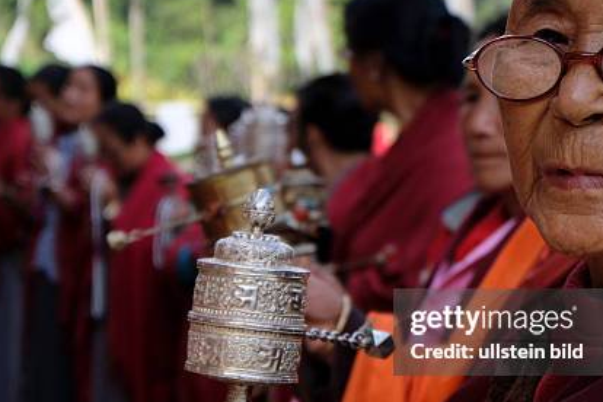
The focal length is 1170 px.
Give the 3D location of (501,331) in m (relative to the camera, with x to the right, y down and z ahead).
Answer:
(0.27, 0.17, 1.56)

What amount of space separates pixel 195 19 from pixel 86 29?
3.79m

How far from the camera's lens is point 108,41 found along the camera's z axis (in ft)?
32.7

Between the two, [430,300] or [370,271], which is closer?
[430,300]

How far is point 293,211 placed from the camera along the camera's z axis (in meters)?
2.61

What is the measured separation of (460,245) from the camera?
239 cm

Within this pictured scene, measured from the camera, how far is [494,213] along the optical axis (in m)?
2.38

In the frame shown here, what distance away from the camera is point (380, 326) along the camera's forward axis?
2.38 metres

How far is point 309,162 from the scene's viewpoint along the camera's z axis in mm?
4431

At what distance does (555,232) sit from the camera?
1251 millimetres

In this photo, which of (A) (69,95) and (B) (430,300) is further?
(A) (69,95)

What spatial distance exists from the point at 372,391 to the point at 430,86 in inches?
60.4

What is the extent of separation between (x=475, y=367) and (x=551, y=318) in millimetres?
272

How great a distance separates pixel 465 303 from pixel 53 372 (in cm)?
443

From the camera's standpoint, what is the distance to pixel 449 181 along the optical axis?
11.1 ft

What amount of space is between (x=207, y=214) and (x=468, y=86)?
76 centimetres

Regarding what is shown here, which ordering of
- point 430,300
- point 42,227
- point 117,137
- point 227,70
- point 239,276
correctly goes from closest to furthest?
1. point 239,276
2. point 430,300
3. point 117,137
4. point 42,227
5. point 227,70

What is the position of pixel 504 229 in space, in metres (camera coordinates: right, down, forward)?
(0.39, 0.05, 2.26)

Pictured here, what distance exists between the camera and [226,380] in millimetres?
1217

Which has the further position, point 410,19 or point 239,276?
point 410,19

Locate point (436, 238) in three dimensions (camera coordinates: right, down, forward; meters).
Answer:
(0.36, 0.10, 3.16)

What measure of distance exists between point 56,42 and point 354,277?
5.83 metres

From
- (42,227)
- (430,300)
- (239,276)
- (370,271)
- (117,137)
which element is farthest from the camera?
(42,227)
